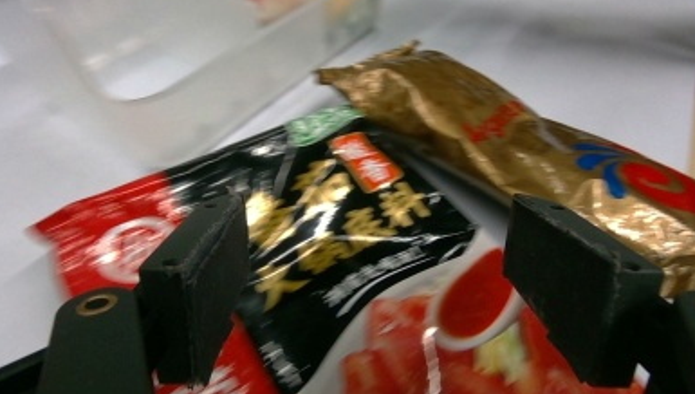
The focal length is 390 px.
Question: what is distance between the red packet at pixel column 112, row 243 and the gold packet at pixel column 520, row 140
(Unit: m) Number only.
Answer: 0.180

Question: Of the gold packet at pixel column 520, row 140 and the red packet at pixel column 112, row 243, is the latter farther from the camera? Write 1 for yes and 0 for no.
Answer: 0

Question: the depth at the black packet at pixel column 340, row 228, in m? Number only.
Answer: 0.158

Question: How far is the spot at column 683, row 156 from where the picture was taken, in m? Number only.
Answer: 0.228

